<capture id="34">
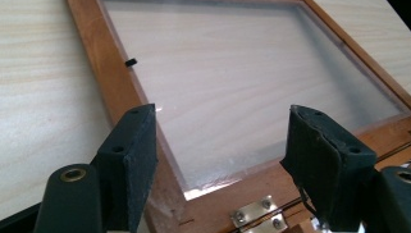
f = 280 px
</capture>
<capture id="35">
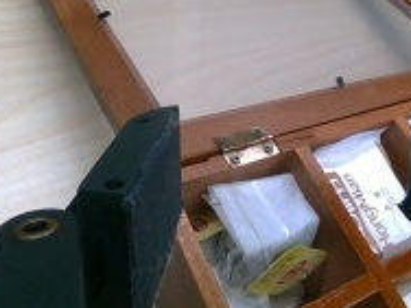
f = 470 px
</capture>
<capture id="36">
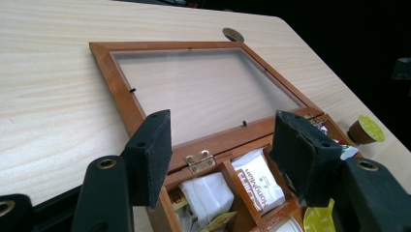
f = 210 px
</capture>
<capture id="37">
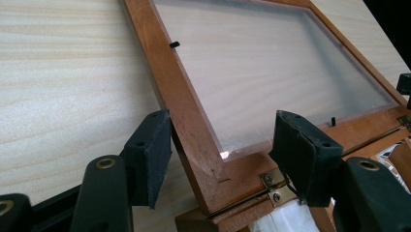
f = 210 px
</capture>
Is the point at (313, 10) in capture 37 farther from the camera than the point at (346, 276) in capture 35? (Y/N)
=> Y
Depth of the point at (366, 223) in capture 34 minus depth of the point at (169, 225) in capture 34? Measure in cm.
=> approx. -3.4 centimeters
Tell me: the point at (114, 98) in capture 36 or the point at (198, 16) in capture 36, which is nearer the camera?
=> the point at (114, 98) in capture 36
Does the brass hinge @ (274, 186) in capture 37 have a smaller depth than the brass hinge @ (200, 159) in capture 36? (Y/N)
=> Y
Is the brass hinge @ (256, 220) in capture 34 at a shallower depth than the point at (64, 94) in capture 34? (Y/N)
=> Y
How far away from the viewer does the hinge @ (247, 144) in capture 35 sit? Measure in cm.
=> approx. 19.0 centimeters
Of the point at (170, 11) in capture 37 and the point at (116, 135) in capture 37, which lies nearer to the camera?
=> the point at (116, 135) in capture 37
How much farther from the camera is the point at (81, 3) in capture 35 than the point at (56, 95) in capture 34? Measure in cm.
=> 8.2 centimeters
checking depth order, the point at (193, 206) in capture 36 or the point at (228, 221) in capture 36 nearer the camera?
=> the point at (193, 206) in capture 36
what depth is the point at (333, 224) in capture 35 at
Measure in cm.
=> approx. 18.2 centimeters
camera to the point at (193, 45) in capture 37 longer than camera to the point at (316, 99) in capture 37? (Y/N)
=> N
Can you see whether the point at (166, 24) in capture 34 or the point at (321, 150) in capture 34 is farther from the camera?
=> the point at (166, 24) in capture 34
